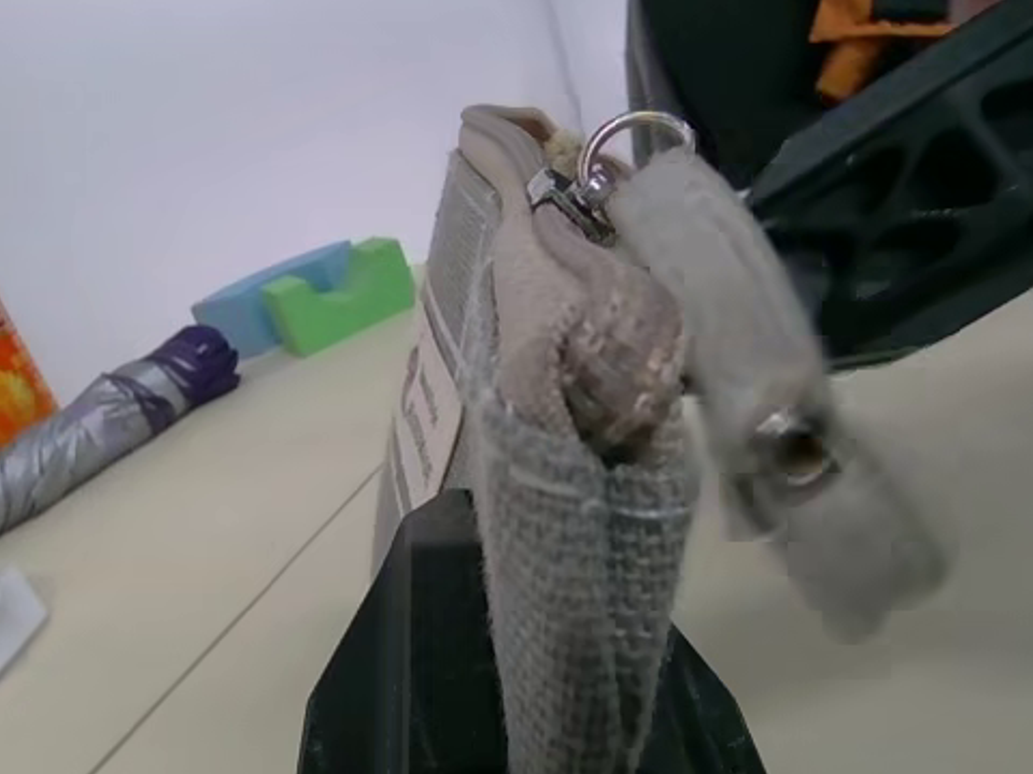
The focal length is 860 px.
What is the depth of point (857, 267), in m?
0.102
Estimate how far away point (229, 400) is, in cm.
58.8
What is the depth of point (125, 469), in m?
0.526
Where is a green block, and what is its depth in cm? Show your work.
Pixel: (310, 319)
Endpoints: (276, 325), (408, 267)
Size in pixels = sqrt((408 - 276)**2 + (325 - 267)**2) = 144 px
True size ~ 11.0 cm
Distance = focal length * true size / size in pixels = 860 * 11.0 / 144 = 65.7 cm
